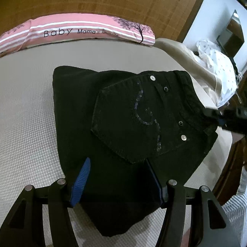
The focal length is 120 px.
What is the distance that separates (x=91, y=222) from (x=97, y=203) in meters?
0.038

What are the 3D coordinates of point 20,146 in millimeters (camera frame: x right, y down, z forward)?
(-143, 31, 114)

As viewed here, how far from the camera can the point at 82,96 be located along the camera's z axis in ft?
0.453

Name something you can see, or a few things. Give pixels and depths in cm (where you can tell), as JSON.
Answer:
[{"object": "pink striped pillow", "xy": [70, 34], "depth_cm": 27.5}, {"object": "black pants", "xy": [125, 121], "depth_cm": 14.7}, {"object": "wooden headboard", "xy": [96, 7]}, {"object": "beige mattress", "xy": [11, 121]}, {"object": "white dotted cloth", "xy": [218, 63]}]

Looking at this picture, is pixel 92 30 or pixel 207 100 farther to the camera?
pixel 207 100

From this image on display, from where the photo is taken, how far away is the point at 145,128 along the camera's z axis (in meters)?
0.152

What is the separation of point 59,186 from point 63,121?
8.4 cm

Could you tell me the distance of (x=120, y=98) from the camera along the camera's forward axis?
0.154 m

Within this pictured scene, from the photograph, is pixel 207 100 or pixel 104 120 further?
pixel 207 100

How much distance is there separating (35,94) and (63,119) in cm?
10.4

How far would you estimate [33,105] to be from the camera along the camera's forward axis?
151 millimetres

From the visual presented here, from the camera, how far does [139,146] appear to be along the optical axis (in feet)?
0.458

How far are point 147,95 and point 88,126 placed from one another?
0.101 meters

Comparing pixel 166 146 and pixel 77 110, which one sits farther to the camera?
pixel 166 146

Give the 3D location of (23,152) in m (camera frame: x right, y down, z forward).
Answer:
(-0.135, 0.039, 0.112)

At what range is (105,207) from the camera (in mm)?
96

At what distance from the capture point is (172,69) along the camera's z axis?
1.382 feet

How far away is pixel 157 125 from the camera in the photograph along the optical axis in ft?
0.528
